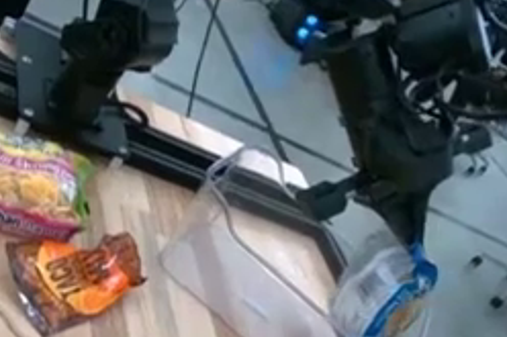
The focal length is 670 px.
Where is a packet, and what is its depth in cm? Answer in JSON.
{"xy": [72, 280], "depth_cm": 54.1}
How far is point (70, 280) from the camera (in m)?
0.54
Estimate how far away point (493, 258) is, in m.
4.43
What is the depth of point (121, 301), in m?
0.58
